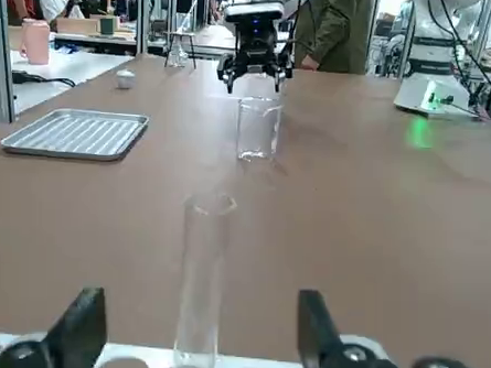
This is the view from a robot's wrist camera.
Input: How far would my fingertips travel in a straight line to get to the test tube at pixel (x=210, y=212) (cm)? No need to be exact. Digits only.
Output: 3
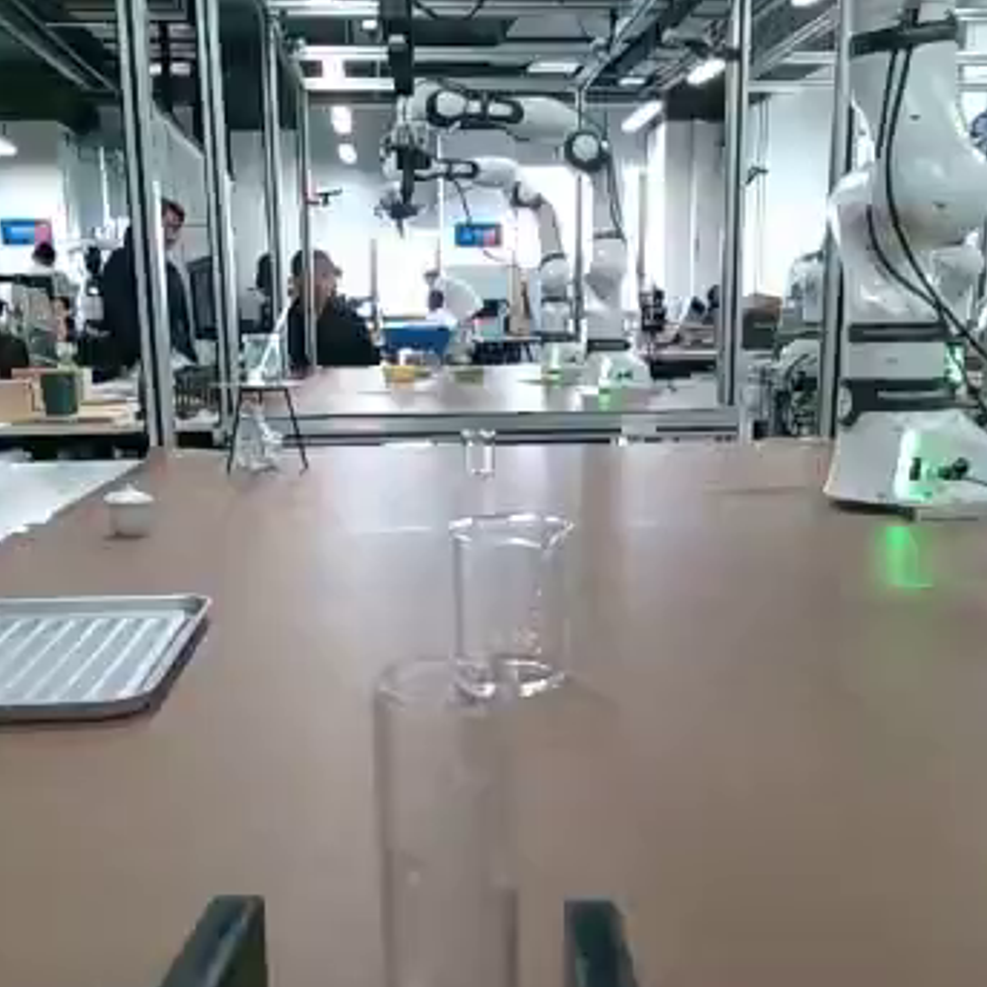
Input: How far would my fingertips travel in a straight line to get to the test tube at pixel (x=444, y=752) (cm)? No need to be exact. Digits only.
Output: 4
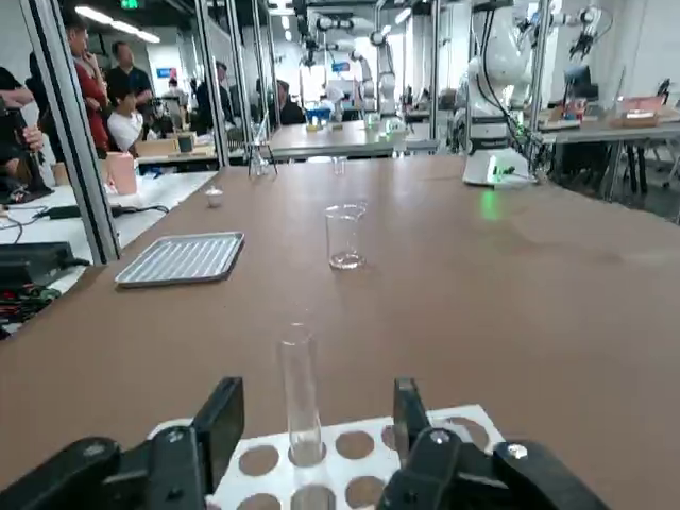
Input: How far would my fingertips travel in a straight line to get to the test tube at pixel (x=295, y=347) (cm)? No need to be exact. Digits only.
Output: 5
